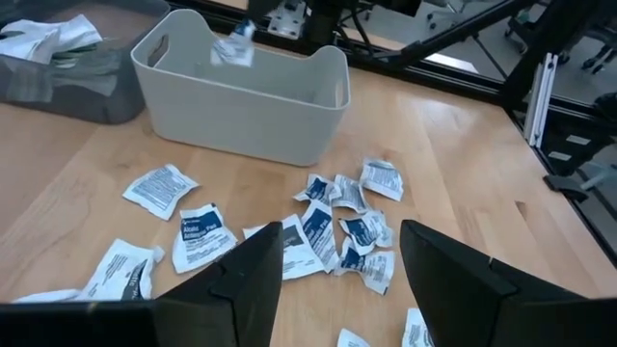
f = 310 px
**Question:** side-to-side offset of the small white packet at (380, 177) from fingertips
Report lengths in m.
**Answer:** Right: 0.062 meters

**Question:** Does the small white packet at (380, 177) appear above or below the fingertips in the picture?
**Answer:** Above

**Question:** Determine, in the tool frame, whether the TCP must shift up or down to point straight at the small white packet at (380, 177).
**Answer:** Down

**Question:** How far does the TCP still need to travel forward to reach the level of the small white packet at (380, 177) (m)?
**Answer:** About 0.216 meters

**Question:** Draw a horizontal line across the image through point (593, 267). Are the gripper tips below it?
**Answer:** No

